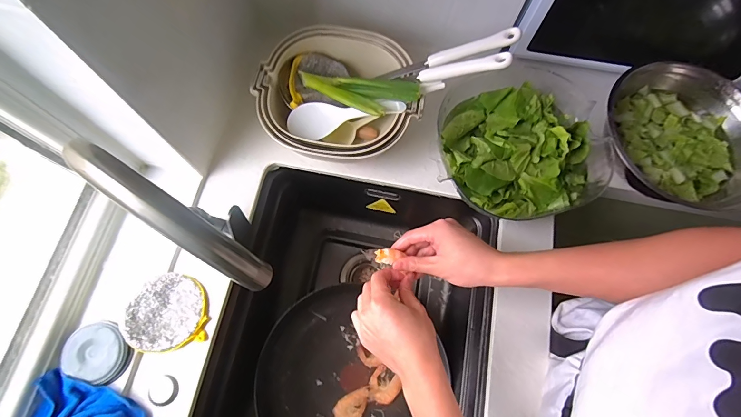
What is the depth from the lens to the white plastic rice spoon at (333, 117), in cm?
54.0
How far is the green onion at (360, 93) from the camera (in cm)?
53.1
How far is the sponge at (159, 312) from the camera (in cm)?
50.4
